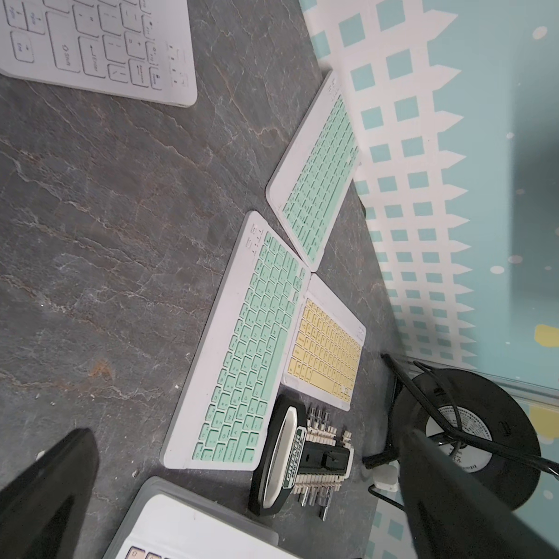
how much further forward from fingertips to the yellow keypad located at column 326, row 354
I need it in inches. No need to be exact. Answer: 13 inches
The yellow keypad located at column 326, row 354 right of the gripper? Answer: Yes
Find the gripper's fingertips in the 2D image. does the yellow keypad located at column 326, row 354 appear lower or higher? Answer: Higher
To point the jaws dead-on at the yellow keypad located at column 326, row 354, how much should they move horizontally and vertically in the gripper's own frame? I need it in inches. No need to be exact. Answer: Right 5 inches, down 9 inches
